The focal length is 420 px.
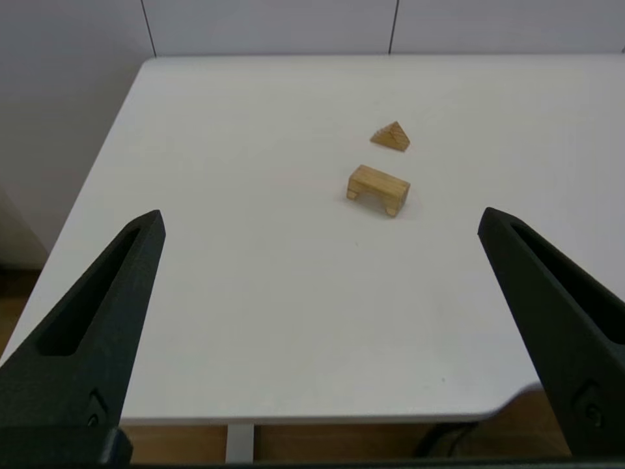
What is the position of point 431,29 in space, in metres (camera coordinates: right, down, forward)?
(0.191, -0.331, 0.687)

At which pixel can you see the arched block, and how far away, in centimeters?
(377, 189), 45.1 centimeters

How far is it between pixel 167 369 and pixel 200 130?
0.332 metres

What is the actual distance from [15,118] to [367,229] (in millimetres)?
712

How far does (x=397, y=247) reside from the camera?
0.435 meters

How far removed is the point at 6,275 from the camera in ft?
3.840

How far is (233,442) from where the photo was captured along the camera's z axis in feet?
2.966

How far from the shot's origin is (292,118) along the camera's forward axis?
22.92 inches

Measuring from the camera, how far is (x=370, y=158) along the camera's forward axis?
529 millimetres

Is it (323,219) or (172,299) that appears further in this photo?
(323,219)

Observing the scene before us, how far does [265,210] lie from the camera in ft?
1.517

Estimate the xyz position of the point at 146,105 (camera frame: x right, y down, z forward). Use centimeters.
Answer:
(-23.6, -18.3, 59.0)

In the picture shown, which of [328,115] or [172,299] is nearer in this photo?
[172,299]

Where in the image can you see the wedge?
(392, 137)

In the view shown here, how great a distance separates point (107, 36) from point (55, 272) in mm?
447

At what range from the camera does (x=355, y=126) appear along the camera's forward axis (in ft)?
1.880

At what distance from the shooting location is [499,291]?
0.404 metres

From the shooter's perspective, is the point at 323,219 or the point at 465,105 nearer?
the point at 323,219

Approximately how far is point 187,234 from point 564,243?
394 millimetres
